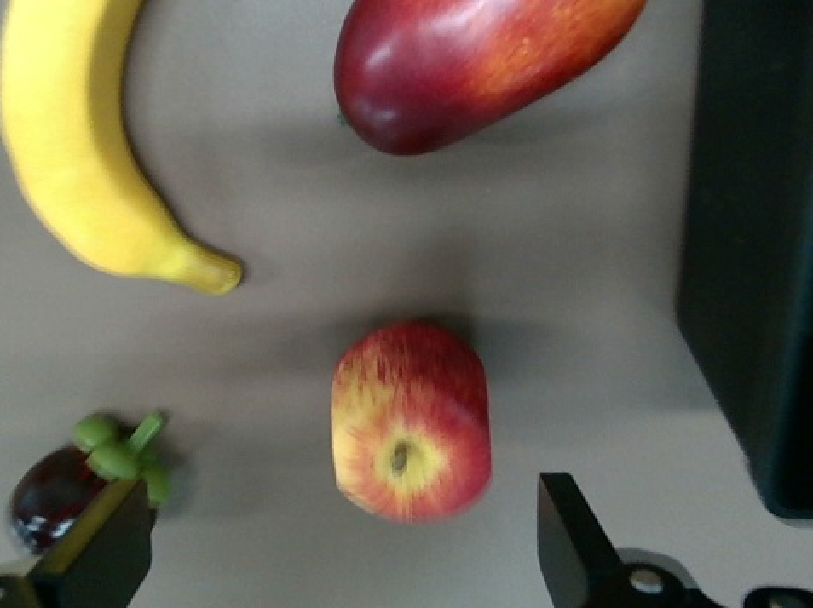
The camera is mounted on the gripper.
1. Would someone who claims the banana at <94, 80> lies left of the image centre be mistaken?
No.
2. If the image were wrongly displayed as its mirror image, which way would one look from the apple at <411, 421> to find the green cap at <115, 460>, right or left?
Right.
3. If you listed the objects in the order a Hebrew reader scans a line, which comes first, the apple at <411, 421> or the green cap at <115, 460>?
The apple.
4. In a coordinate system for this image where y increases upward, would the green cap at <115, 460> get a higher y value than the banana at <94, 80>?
No.
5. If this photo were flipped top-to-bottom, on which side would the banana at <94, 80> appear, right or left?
Left.
